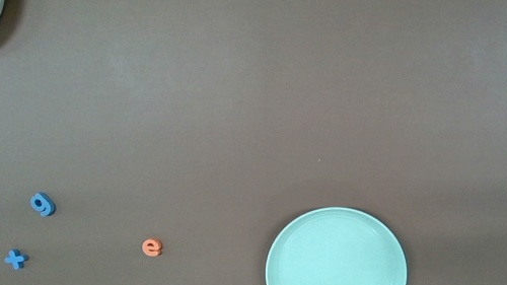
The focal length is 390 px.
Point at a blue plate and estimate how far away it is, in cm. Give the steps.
Pixel: (337, 272)
Endpoints: (266, 273), (407, 273)
Span in the image = 407 - 266 = 141 px
Physical span ≈ 19.8 cm
Depth = focal length · physical span / span in the image = 390 · 19.8 / 141 = 54.8 cm
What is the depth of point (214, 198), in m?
0.563
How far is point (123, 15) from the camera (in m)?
0.525
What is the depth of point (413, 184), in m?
0.547
